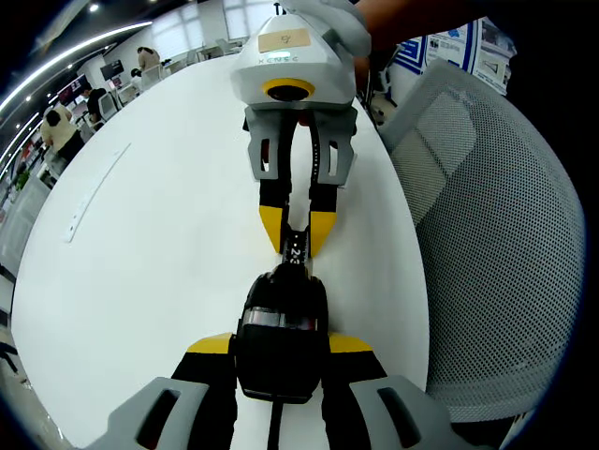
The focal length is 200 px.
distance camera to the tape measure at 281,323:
8.3 cm
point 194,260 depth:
19.4 cm
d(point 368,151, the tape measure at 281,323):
28.6 cm
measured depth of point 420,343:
14.2 cm
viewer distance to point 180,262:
19.3 cm
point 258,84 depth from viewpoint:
8.7 cm
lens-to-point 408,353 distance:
13.9 cm
